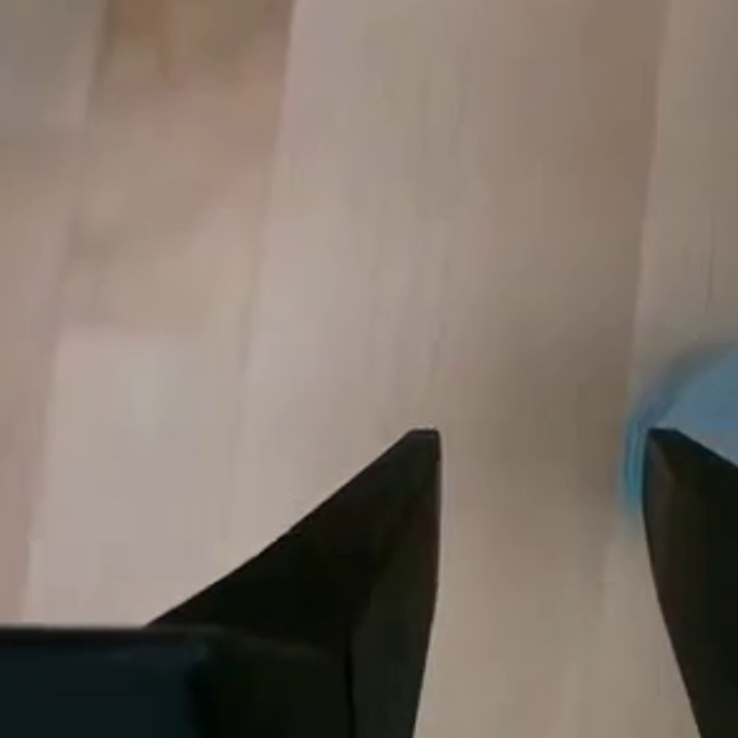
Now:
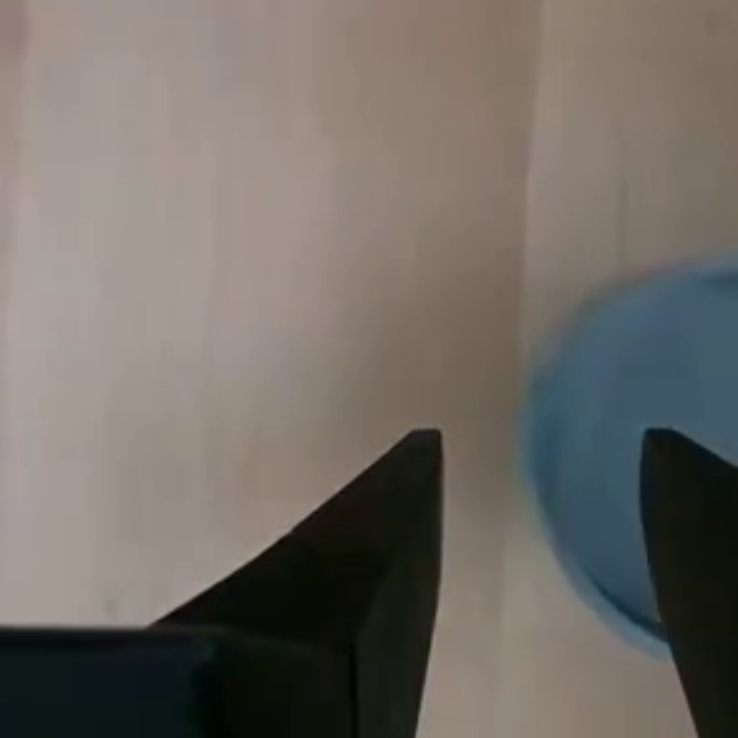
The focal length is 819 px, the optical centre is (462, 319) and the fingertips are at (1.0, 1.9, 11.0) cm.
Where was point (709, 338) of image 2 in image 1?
out of view
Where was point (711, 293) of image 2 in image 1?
out of view
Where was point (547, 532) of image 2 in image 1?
[643, 540]
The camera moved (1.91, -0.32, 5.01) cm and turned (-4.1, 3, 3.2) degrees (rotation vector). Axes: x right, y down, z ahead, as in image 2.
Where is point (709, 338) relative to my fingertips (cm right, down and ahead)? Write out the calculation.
Match in image 1: out of view, so can't triangulate
Depth ≈ 14.1 cm
Right of the camera = (x - centre x) * depth / focal length = (709 - 462) * 14.1 / 819 = 4.3 cm
Down from the camera = (y - centre y) * depth / focal length = (338 - 319) * 14.1 / 819 = 0.3 cm
Offset = (right, down, depth) - fingertips = (4.3, 0.3, 14.1) - (1.0, 1.9, 11.0) = (3.3, -1.6, 3.1) cm
Is that point where the fingertips would close? no
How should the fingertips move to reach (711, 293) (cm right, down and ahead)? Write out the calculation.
Match in image 1: out of view, so can't triangulate
Depth ≈ 14.0 cm
Right of the camera = (x - centre x) * depth / focal length = (711 - 462) * 14.0 / 819 = 4.3 cm
Down from the camera = (y - centre y) * depth / focal length = (293 - 319) * 14.0 / 819 = -0.4 cm
Offset = (right, down, depth) - fingertips = (4.3, -0.4, 14.0) - (1.0, 1.9, 11.0) = (3.3, -2.3, 3.0) cm
Is that point where the fingertips would close? no
